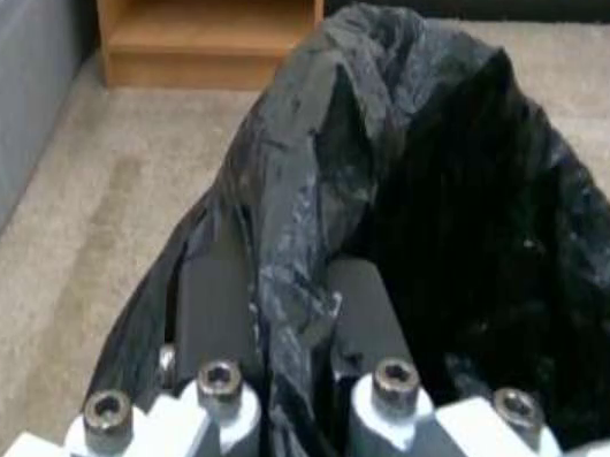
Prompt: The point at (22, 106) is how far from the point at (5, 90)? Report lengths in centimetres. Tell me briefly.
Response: A string stretched from the point at (5, 90) to the point at (22, 106) would measure 5.3 cm.

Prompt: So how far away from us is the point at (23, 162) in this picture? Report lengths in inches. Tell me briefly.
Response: The point at (23, 162) appears at a camera distance of 30.6 in.

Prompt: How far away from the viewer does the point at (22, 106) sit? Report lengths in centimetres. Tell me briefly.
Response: The point at (22, 106) appears at a camera distance of 77.9 cm.

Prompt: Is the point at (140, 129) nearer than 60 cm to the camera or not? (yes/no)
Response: no

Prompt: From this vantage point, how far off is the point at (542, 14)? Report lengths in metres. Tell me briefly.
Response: In camera coordinates, the point at (542, 14) has a depth of 1.301 m.

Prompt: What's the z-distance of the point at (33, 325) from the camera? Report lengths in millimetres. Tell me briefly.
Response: Along the camera's viewing axis, the point at (33, 325) is 609 mm out.

